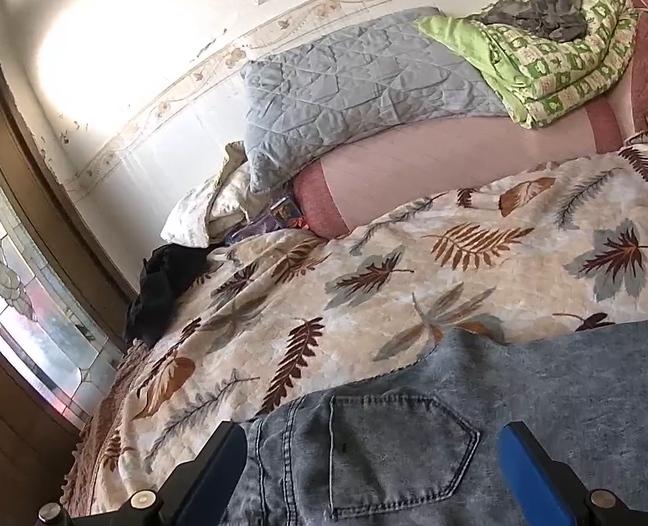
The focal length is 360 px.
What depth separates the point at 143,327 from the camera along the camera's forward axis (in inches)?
31.12

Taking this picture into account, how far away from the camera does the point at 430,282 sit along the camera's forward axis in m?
0.49

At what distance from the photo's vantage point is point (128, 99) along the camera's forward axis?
1023mm

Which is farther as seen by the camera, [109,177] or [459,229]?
[109,177]

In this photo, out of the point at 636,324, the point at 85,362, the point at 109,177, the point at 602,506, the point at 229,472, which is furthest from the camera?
the point at 109,177

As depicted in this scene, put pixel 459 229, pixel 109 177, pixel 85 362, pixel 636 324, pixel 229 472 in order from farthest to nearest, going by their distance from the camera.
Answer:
pixel 109 177 > pixel 85 362 > pixel 459 229 > pixel 636 324 > pixel 229 472

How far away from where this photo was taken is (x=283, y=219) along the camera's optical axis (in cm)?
86.2

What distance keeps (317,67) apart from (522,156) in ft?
1.68

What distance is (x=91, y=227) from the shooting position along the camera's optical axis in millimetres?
1206

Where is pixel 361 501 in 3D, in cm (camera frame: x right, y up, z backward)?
(2.5, -18.4, -23.5)

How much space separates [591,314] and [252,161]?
73.8 cm

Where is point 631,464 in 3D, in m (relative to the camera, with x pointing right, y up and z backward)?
(0.227, -0.140, -0.161)

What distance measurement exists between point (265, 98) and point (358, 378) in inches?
28.11

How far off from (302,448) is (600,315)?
0.34m

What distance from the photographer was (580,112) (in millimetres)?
597

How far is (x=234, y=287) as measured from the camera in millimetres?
782

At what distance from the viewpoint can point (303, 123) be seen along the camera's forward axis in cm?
75.6

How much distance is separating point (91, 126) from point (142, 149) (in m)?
0.27

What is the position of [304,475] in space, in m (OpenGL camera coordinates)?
(-0.021, -0.173, -0.259)

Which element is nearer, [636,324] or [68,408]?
[636,324]

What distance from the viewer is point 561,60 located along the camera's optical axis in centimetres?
49.8

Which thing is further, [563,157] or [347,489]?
[563,157]

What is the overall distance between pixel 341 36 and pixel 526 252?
0.72m
